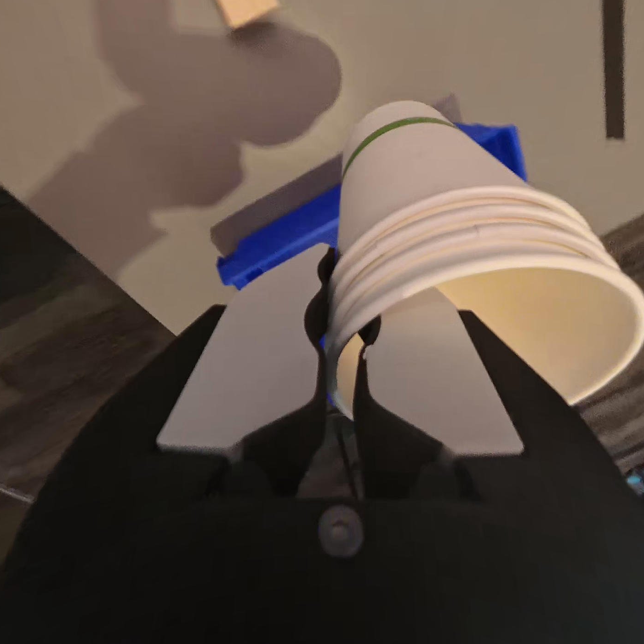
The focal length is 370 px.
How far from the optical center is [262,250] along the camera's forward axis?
339 millimetres

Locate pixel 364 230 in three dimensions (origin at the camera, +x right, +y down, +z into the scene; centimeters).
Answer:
(1.3, -2.8, 10.7)

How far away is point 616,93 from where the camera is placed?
368 millimetres

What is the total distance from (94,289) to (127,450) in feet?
4.55

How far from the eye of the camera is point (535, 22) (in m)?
0.31

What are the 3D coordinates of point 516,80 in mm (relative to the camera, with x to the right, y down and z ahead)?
(204, -253, 344)

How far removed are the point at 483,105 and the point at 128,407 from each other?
42.8cm

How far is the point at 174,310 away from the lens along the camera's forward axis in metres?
0.46

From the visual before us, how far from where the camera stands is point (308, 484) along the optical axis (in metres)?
2.21

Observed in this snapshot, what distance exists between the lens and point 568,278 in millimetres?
108

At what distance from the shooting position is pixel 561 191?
44.0 centimetres

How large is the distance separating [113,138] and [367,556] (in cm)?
38.8

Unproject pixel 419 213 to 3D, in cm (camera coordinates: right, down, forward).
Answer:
(2.5, -2.8, 9.1)

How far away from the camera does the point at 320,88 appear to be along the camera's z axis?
12.71 inches

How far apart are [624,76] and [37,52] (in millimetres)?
568

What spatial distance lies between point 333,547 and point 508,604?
22 mm

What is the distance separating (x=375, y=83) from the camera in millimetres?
327

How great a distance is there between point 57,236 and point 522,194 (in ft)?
1.60
